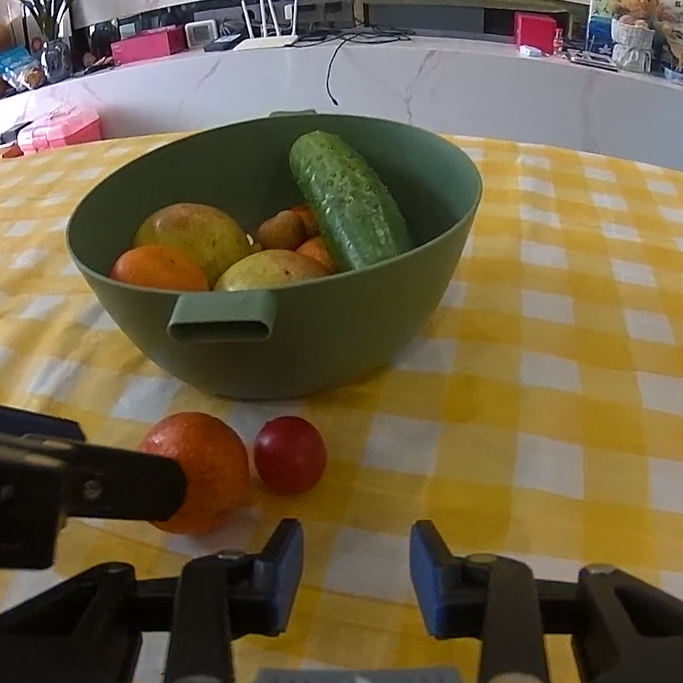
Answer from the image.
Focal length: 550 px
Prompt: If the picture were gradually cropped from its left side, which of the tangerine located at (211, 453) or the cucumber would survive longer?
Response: the cucumber

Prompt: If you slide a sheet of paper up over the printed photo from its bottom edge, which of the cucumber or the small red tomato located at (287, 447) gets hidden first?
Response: the small red tomato

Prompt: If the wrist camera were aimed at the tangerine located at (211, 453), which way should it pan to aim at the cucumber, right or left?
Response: right

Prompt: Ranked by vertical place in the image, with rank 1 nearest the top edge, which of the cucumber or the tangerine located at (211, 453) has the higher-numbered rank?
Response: the tangerine

